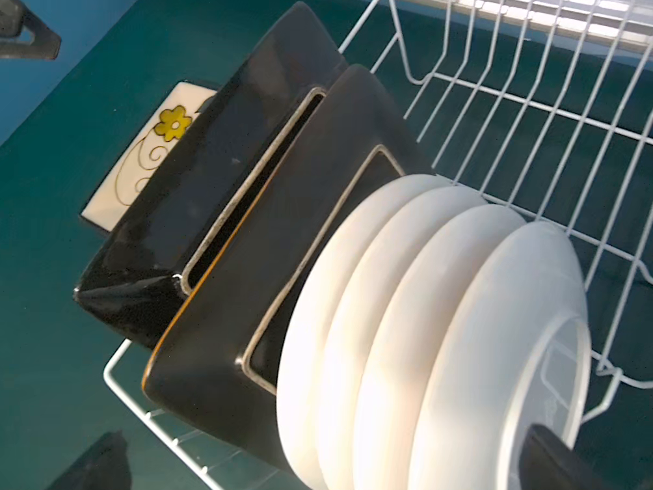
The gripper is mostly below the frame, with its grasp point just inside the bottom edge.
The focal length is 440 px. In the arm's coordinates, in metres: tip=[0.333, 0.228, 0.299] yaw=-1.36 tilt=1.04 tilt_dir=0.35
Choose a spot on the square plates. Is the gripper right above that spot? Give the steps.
Square plates: at (227, 195)
Going straight down, the gripper lands at: (376, 482)
Gap right in the image ≈ -0.071 m
Gap up in the image ≈ 0.130 m
Image right, in the arm's axes = (cos(yaw), sin(yaw)) = (cos(-1.36), sin(-1.36)) = (0.209, -0.978)
Image up, in the arm's axes = (-sin(yaw), cos(yaw)) = (0.978, 0.209)
Move = gap right × image right + gap up × image up = -0.071 × (0.209, -0.978) + 0.130 × (0.978, 0.209) = (0.112, 0.097) m
New position = tip + move = (0.333, 0.228) + (0.112, 0.097) = (0.445, 0.325) m
Length of the move = √(0.112² + 0.097²) = 0.148 m
Lined up (within 0.02 m)? 0.148 ≥ 0.02, so no
